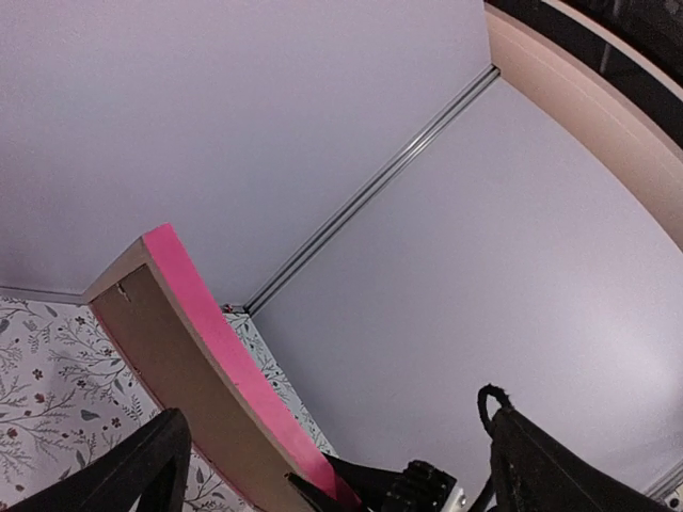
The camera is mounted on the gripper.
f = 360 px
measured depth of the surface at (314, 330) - 93.2 cm
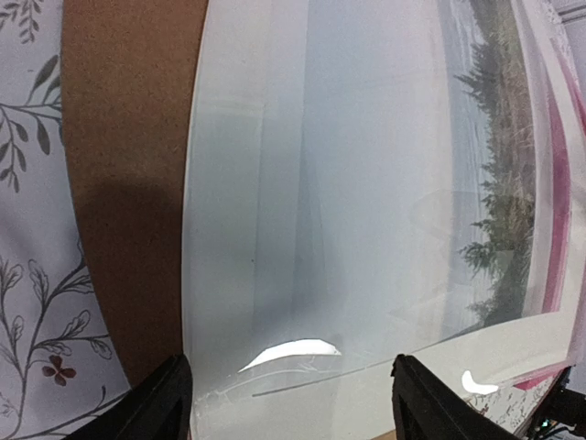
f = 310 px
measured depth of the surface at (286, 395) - 11.6 cm
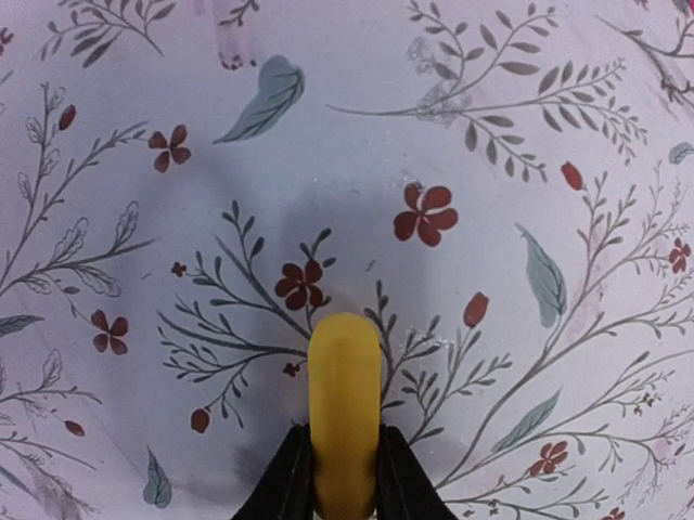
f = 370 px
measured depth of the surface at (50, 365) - 8.9 cm
